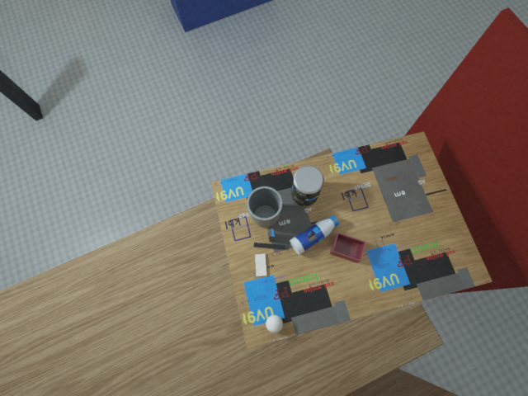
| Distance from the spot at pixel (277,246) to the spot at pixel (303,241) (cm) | 7.1cm |
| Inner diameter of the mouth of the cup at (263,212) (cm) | 7.4cm |
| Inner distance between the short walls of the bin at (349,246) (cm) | 6.7cm |
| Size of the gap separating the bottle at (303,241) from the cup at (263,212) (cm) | 5.8cm |
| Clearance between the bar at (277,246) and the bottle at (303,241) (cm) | 1.4cm |
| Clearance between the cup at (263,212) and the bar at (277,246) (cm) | 4.1cm |
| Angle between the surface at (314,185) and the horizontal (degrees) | 1 degree |
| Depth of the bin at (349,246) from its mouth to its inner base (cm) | 3.3cm |
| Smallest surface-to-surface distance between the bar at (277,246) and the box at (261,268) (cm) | 1.6cm |
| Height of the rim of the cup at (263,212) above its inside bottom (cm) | 11.0cm |
